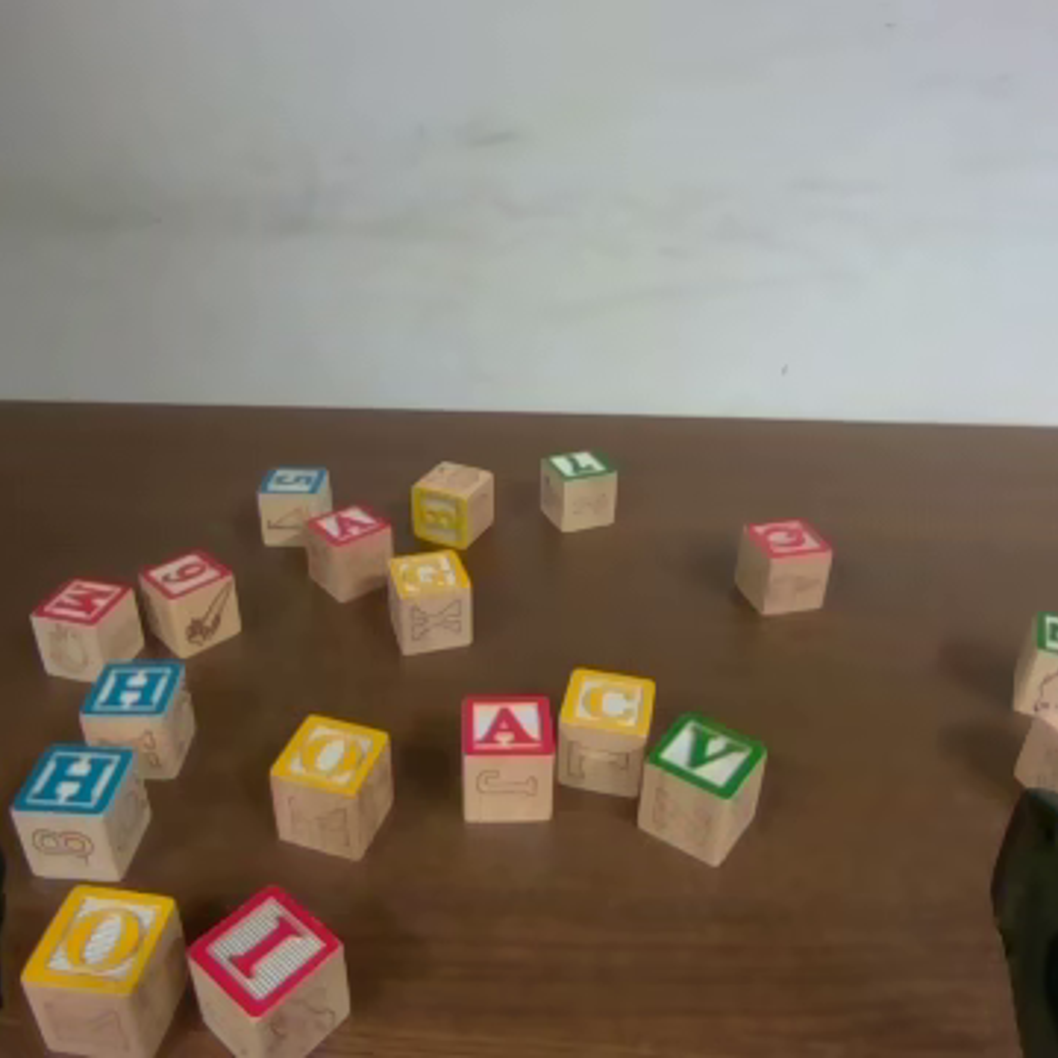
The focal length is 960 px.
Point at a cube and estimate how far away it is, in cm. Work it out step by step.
Pixel: (77, 809)
Edges: (12, 808), (147, 817)
Apparent span = √((147 − 12)² + (817 − 808)²) = 135 px
True span ≈ 4.3 cm
Distance = focal length × true span ÷ apparent span = 960 × 4.3 ÷ 135 = 30.6 cm
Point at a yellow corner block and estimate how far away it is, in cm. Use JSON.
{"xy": [98, 941], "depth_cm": 25.0}
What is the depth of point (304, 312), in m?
0.606
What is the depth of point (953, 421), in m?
0.604
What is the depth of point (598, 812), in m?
0.329
